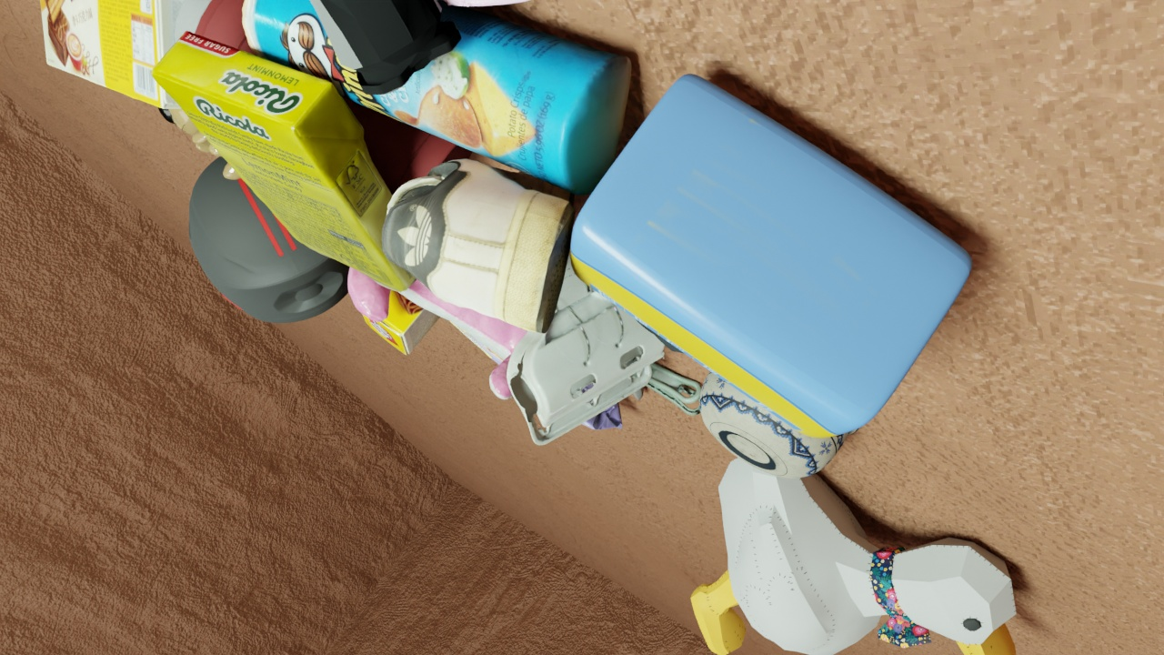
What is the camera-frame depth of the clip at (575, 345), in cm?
64.2
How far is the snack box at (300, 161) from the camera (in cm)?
54.5
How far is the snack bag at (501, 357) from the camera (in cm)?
87.8
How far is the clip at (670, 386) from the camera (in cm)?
74.9
